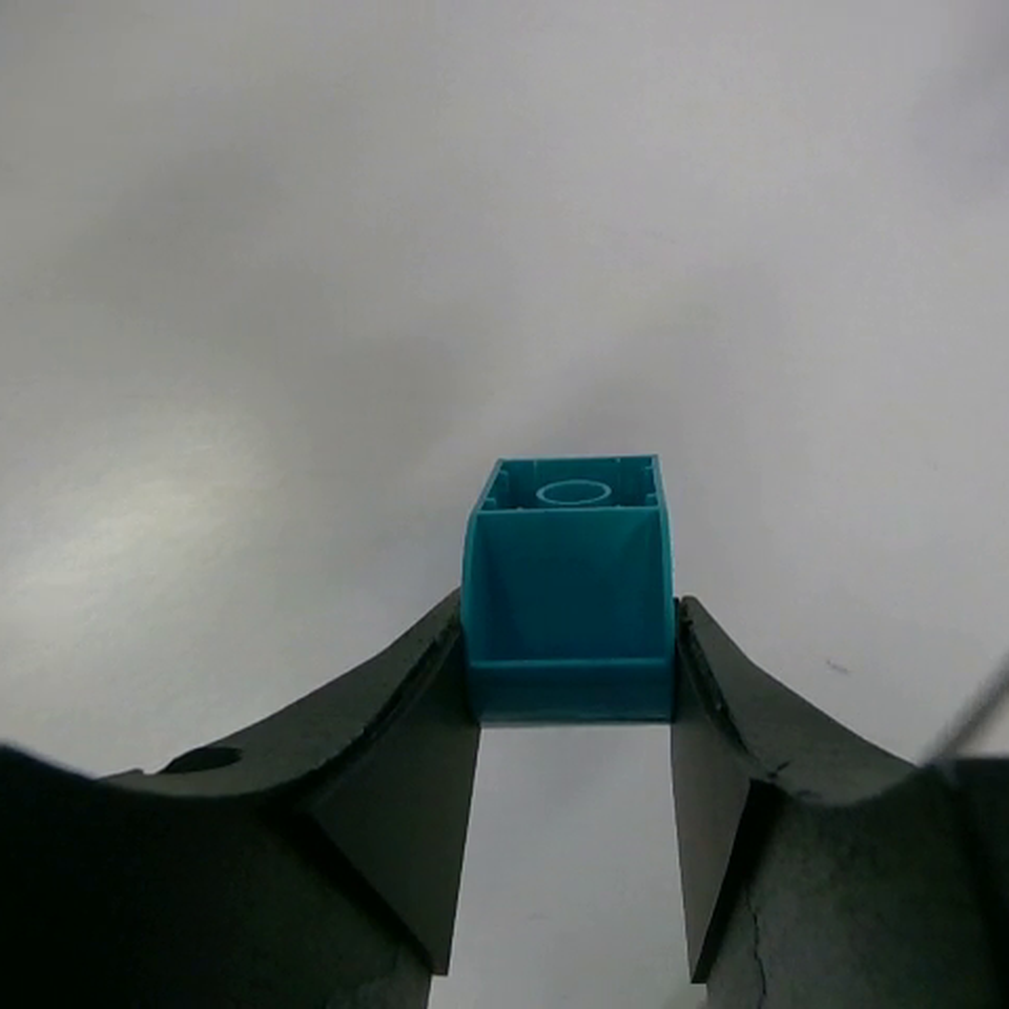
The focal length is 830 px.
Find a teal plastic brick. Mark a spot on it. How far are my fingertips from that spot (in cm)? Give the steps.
Where the fingertips would meet: at (576, 607), depth ≈ 14.9 cm
Teal plastic brick: at (566, 562), depth ≈ 12.4 cm
Forward = object depth − fingertip depth = 12.4 − 14.9 = -2.5 cm
Right of the fingertips ≈ 0.0 cm
Down from the fingertips ≈ -1.0 cm
Distance = √(forward² + right² + down²) = √((-2.5)² + 0.0² + (-1.0)²) = 2.7 cm
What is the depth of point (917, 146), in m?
0.411
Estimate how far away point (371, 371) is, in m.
0.319
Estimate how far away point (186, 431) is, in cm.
29.6
